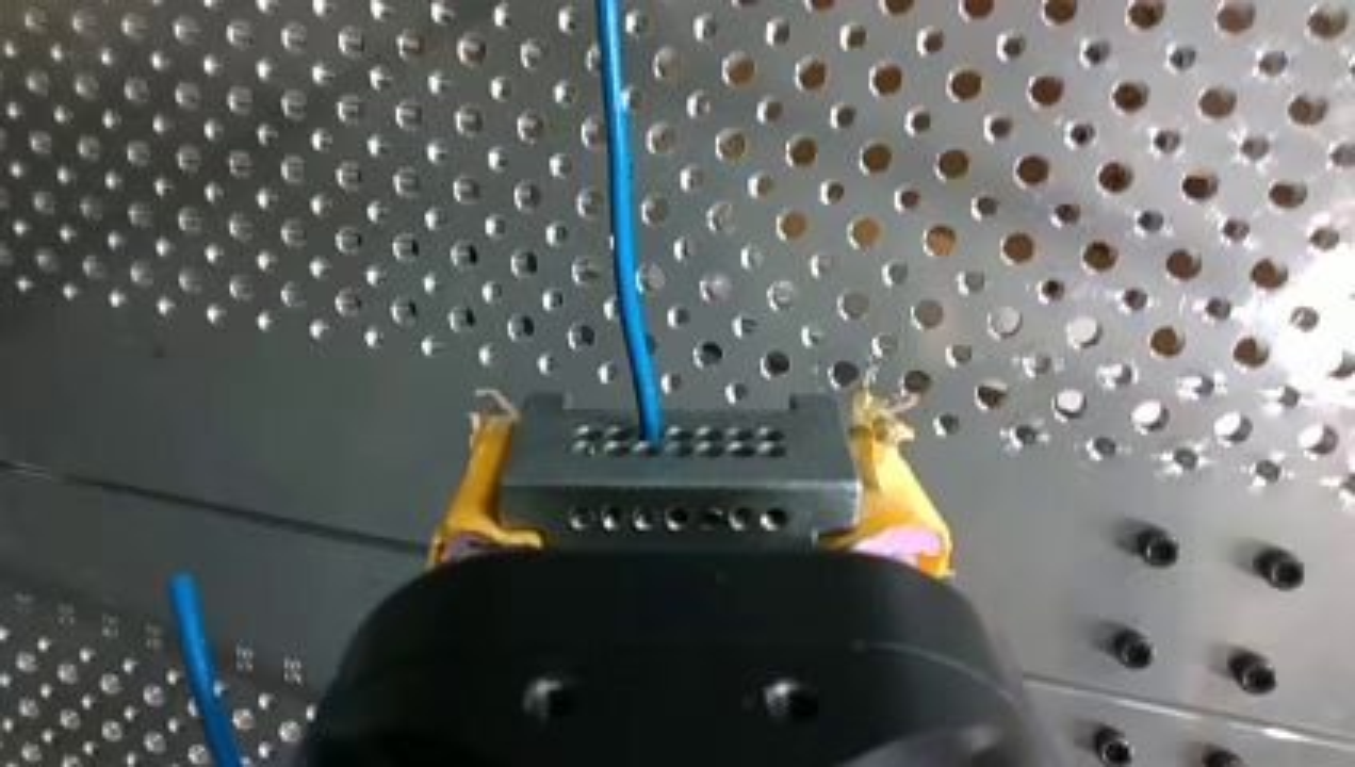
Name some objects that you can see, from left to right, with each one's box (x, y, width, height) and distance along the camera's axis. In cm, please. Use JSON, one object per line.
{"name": "black bolt", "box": [1112, 630, 45, 41], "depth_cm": 26.3}
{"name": "black bolt", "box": [1138, 527, 41, 42], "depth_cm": 25.7}
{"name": "black bolt", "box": [1230, 652, 48, 45], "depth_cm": 25.8}
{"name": "black bolt", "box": [1256, 546, 48, 45], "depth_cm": 25.0}

